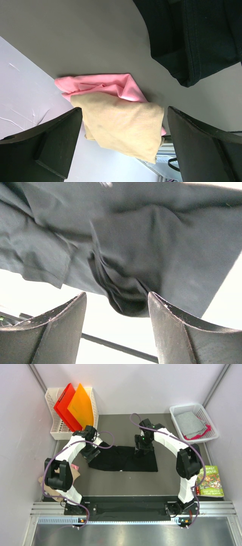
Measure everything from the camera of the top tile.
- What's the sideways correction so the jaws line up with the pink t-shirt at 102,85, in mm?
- 41 mm to the left.
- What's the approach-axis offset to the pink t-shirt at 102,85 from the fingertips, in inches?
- 4.3 in.
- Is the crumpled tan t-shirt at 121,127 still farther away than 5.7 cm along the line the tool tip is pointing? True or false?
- False.
